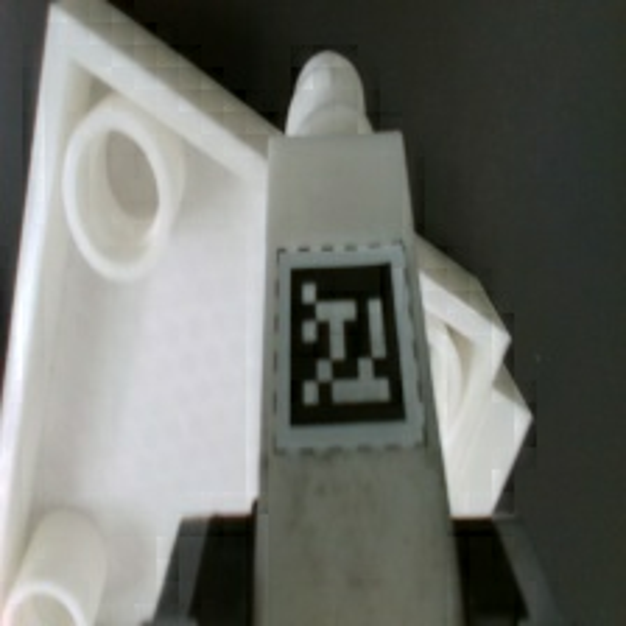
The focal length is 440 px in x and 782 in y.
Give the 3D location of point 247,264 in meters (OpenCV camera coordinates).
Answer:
(-0.028, -0.010, 0.175)

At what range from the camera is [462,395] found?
17.1cm

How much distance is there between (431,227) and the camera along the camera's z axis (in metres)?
0.182

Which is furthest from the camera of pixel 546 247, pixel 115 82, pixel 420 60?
pixel 546 247

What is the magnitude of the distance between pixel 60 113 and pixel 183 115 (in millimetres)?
37

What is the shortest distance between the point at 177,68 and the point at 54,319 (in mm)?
75

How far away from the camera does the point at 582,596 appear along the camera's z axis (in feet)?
0.812

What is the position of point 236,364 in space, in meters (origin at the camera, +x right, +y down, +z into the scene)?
(-0.034, 0.013, 0.185)

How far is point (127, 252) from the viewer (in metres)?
0.147

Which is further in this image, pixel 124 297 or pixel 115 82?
pixel 124 297

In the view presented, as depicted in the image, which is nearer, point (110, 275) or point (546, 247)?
point (110, 275)

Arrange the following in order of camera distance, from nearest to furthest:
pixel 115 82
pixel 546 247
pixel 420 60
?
pixel 115 82, pixel 420 60, pixel 546 247

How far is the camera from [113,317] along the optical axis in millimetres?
175

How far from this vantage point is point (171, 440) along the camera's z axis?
19.1 centimetres

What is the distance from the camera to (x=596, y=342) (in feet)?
0.672

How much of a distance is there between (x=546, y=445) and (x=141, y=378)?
0.189 metres

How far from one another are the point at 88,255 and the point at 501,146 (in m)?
0.153

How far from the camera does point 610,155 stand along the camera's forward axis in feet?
0.597

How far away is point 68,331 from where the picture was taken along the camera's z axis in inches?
6.88

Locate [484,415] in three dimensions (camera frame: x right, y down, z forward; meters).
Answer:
(0.065, 0.023, 0.172)

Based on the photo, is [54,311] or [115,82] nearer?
[115,82]

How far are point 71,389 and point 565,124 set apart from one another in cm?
20.8

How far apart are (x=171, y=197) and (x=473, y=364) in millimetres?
115
